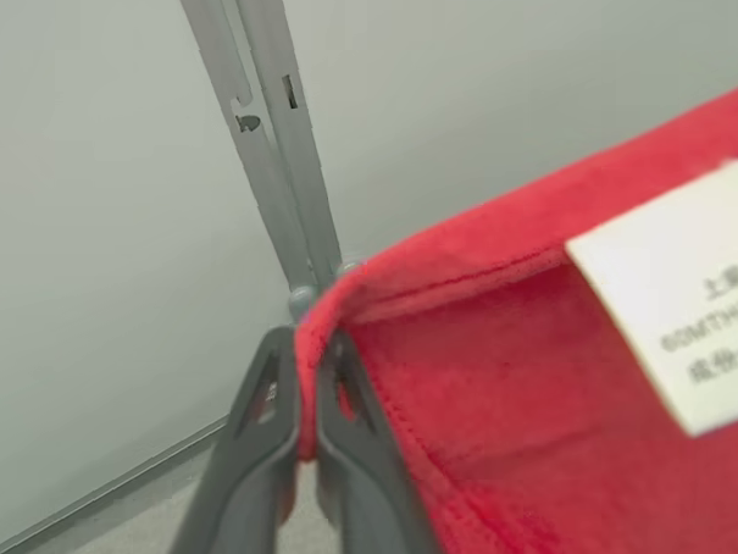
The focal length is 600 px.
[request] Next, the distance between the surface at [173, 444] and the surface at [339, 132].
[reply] around 0.454 metres
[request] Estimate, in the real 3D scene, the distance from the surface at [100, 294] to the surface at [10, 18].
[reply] around 0.263 metres
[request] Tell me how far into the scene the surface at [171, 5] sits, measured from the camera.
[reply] around 0.451 metres
